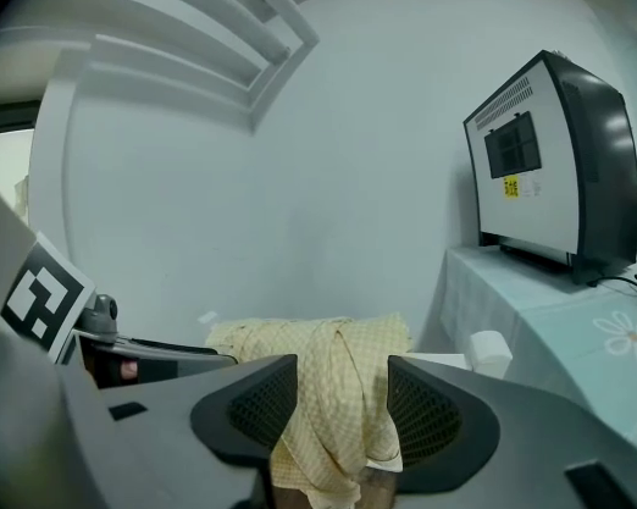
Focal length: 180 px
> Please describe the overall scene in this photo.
A two-jawed gripper with dark textured pads reaches toward a yellow checked cloth in a room with pale walls. On the right, a boxy black and white appliance sits on a surface with a light blue-green flowered cover. A black and white square marker is visible on the left.
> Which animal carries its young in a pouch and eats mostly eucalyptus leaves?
The koala
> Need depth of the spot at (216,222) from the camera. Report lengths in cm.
80.0cm
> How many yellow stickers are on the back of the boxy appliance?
There is one yellow sticker on it.
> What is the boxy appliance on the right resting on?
It is resting on a surface with a light blue-green flowered cover.
